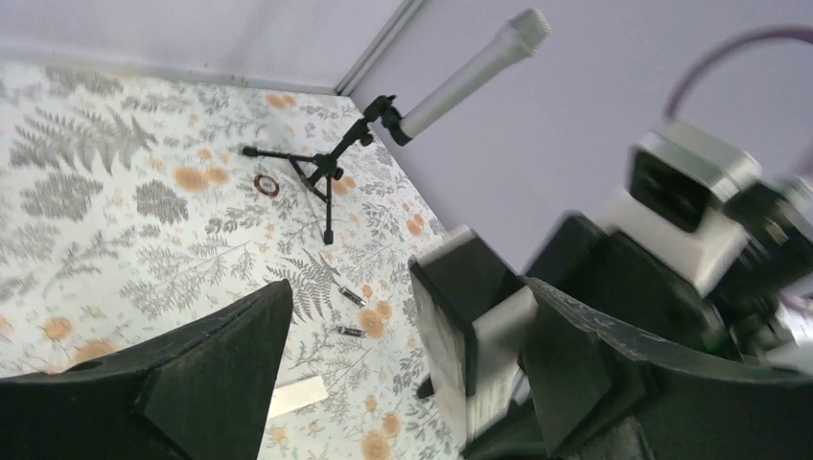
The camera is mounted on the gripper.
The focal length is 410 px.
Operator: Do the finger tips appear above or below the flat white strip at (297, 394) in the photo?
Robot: above
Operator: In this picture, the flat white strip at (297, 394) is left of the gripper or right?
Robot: left
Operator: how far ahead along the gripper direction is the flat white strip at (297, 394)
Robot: around 7.8 cm
